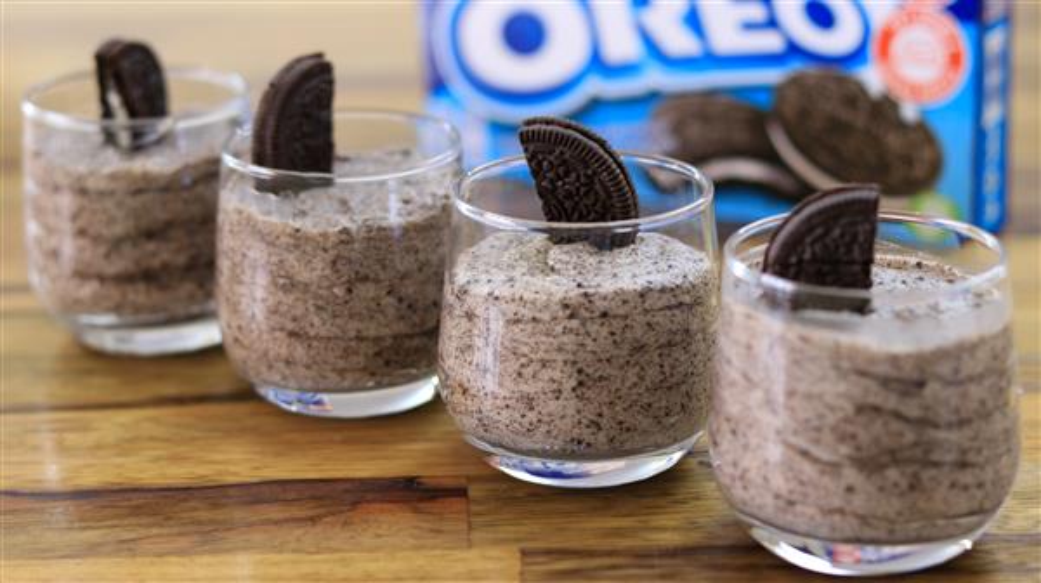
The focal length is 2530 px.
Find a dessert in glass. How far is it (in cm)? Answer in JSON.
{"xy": [864, 384], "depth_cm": 60.4}
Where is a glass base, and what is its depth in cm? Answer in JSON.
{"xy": [857, 552], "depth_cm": 62.5}
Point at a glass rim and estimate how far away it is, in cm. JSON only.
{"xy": [870, 294], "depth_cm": 60.6}
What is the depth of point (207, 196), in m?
0.79
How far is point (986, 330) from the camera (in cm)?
61.2
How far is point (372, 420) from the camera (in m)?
0.75
